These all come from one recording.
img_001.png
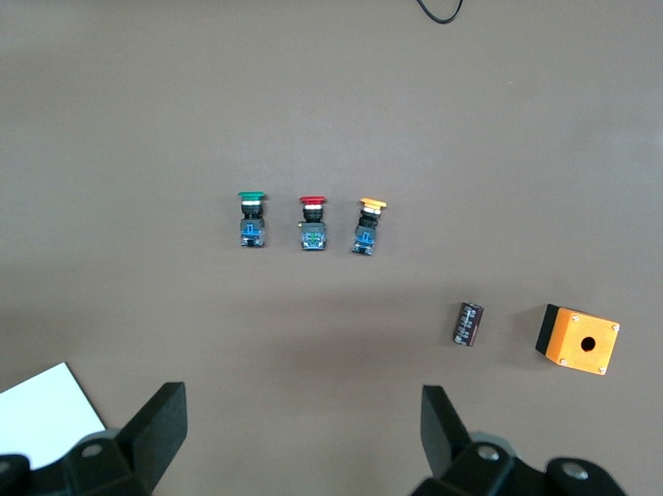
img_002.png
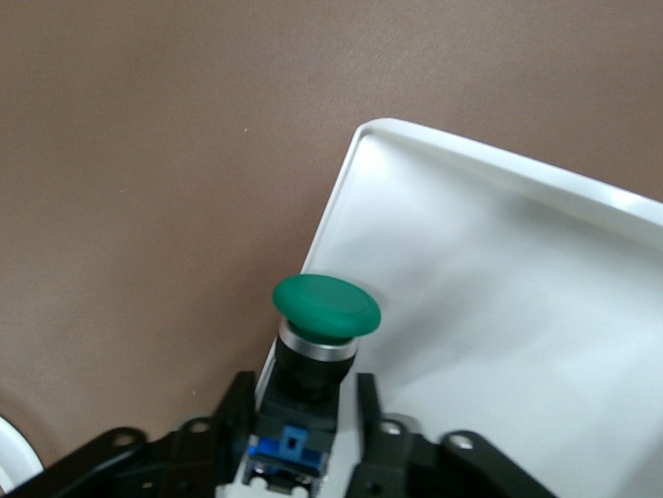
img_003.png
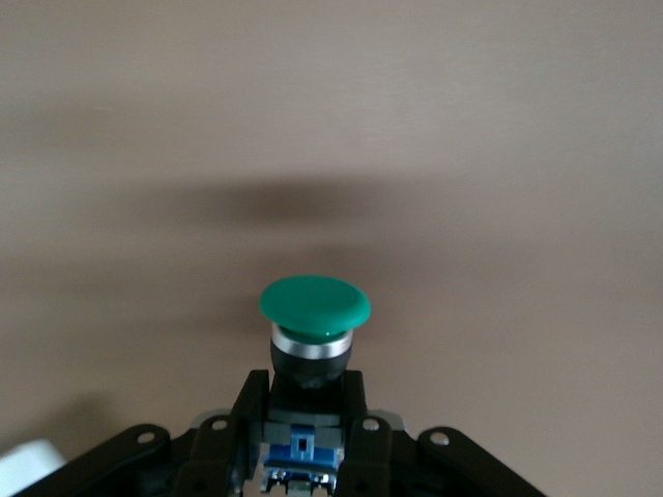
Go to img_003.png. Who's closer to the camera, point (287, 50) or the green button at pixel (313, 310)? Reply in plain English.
The green button at pixel (313, 310) is closer.

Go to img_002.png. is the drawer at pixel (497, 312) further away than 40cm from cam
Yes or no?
No

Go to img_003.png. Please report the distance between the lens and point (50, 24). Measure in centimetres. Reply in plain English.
I'd estimate 25.0cm.

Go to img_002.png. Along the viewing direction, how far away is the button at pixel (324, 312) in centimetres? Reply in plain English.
About 13.8cm.

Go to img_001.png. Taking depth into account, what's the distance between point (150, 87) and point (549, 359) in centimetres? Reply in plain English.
Close to 71.6cm.

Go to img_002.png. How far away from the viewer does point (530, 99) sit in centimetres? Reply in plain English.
Around 21.4cm.

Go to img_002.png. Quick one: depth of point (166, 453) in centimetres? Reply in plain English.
11.3cm from the camera.

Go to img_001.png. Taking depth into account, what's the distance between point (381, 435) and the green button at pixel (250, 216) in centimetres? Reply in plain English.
Estimated: 40.2cm.

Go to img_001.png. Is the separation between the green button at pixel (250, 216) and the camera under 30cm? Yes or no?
No

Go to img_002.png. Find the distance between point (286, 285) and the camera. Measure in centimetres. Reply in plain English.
14.8cm.

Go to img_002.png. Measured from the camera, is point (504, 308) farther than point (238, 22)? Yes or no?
No

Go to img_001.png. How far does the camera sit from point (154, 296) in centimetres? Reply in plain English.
Around 62.0cm.

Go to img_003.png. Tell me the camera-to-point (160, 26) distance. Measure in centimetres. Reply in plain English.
Around 24.8cm.

